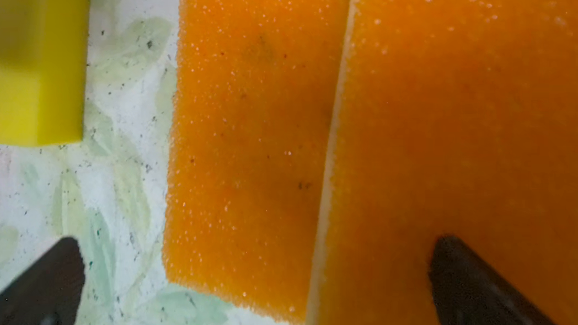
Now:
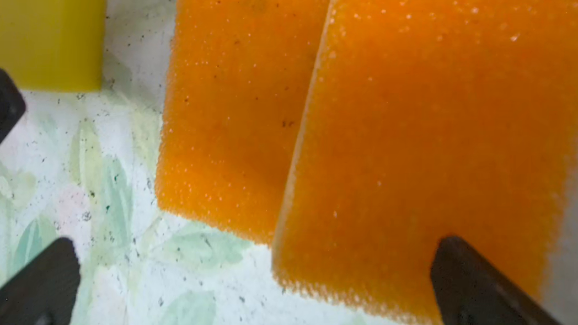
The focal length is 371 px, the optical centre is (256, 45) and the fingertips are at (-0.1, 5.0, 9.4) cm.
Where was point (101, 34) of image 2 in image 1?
[82, 82]
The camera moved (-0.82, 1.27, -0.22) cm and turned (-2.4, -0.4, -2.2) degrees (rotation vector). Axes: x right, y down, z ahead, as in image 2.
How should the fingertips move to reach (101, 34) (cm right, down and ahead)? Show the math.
In image 1: (82, 82)
Lens distortion: small, but non-square pixels can throw off triangulation
Estimated depth ~ 20.4 cm
Right of the camera = (x - centre x) * depth / focal length = (101 - 256) * 20.4 / 371 = -8.5 cm
Down from the camera = (y - centre y) * depth / focal length = (34 - 45) * 20.4 / 371 = -0.6 cm
Offset = (right, down, depth) - fingertips = (-8.5, -0.6, 20.4) - (-0.1, 5.0, 9.4) = (-8.4, -5.6, 11.0) cm
Between the fingers? no
